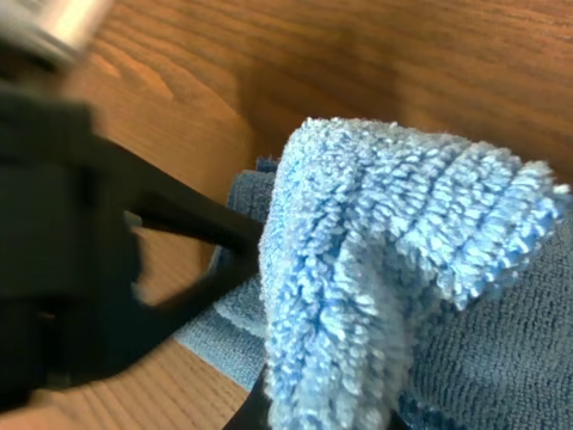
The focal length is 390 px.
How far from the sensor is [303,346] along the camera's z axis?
0.076 metres

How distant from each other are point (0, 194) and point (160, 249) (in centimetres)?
14.4

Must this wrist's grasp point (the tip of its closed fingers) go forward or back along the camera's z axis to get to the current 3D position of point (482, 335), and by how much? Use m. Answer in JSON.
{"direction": "forward", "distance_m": 0.031}

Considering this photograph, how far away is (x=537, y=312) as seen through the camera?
123 mm

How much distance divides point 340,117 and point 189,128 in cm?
9.6

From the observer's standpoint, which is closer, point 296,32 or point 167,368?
point 167,368

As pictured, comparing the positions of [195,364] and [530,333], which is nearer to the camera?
[530,333]

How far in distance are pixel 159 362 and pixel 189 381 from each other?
2.1 cm

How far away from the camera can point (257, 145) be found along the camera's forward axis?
210 millimetres

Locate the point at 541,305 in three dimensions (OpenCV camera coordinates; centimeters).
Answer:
(8.5, 3.0, 12.4)

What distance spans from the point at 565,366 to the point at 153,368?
18.0 cm

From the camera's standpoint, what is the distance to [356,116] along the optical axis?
18.9cm

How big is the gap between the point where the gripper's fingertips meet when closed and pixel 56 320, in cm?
6.0

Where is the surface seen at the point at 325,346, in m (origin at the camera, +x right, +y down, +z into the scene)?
(0.007, 0.025, 0.073)

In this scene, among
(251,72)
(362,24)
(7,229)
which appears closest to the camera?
(7,229)

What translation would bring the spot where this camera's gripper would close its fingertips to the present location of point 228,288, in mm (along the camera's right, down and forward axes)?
(-27, -7, 51)

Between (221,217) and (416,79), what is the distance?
0.114 metres

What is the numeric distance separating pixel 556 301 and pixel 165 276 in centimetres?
17.9

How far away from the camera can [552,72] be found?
15.5 centimetres

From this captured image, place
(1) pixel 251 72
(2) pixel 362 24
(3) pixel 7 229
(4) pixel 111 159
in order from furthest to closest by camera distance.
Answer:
(1) pixel 251 72 > (2) pixel 362 24 > (4) pixel 111 159 > (3) pixel 7 229

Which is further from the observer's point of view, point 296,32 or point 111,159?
point 296,32

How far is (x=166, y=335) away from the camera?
0.119 metres

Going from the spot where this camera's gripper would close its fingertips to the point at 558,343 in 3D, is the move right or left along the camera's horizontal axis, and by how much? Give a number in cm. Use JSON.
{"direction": "right", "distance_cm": 8.4}

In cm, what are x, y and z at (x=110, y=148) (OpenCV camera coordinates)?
(-4.7, -1.8, 10.7)

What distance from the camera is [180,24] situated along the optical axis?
0.267 meters

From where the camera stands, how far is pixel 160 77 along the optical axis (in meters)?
0.260

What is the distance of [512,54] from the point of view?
16.4cm
